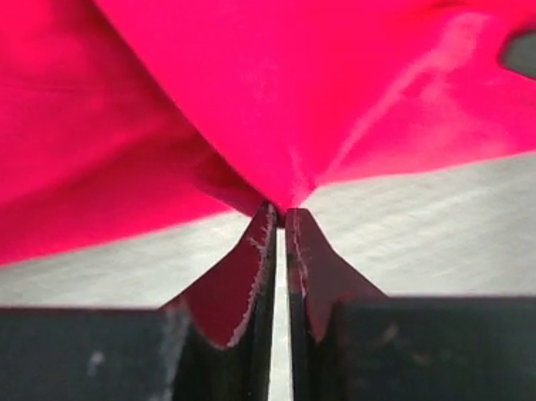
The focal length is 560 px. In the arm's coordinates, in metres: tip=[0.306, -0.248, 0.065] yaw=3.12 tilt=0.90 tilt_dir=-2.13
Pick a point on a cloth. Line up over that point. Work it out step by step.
Cloth: pixel (129, 19)
Where the gripper would land: (222, 189)
Error right in the image ≈ -0.029 m
Error up in the image ≈ 0.052 m
Image right, in the arm's axes = (cos(yaw), sin(yaw)) = (cos(3.12), sin(3.12)) = (-1.000, 0.022)
Image up, in the arm's axes = (-sin(yaw), cos(yaw)) = (-0.022, -1.000)
Move = error right × image right + error up × image up = -0.029 × (-1.000, 0.022) + 0.052 × (-0.022, -1.000) = (0.028, -0.053) m
Target = tip + move = (0.306, -0.248) + (0.028, -0.053) = (0.334, -0.301) m
Length of the move = √(0.028² + (-0.053)²) = 0.060 m
Lined up before the move (within 0.02 m)? 0.060 ≥ 0.02, so no
